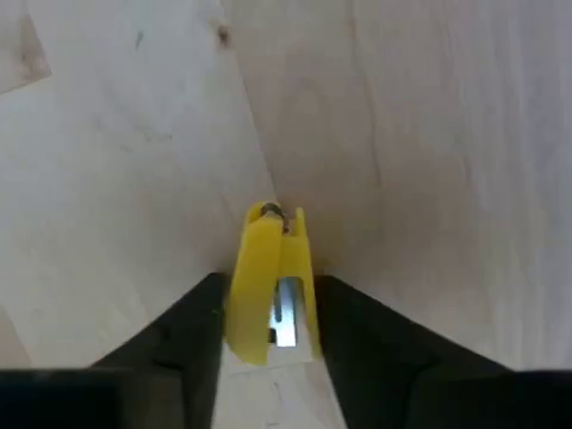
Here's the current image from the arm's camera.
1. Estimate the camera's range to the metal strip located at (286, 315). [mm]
91
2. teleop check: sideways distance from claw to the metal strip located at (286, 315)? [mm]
3 right
